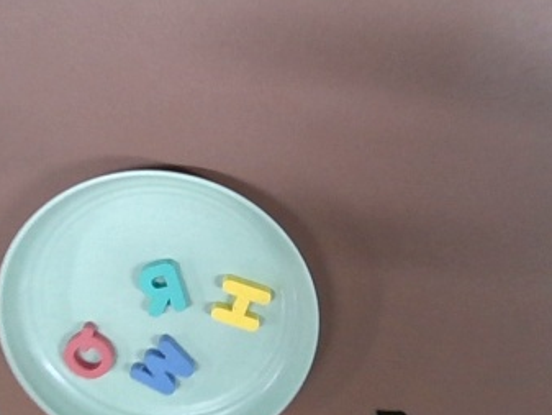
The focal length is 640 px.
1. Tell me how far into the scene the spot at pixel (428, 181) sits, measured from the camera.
Around 38.7 cm.
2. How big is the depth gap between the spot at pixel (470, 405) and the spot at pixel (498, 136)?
Around 6.2 cm.
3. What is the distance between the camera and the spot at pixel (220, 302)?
Around 40.8 cm.
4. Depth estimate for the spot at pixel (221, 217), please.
Around 38.8 cm.
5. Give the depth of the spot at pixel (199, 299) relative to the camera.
Around 40.8 cm.
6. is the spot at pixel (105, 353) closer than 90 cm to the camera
Yes.
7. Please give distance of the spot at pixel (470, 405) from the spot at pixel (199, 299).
Around 20.0 cm.
